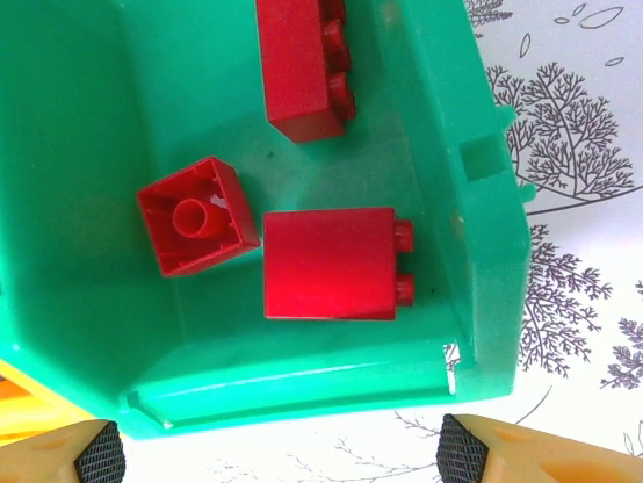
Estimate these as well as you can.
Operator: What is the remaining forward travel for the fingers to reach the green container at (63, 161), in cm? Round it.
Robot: Something like 7 centimeters.
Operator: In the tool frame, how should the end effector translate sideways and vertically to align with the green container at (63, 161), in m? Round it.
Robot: Shift 0.06 meters left and 0.04 meters up.
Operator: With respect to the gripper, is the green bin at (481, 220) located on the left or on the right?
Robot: Going by the photo, right.
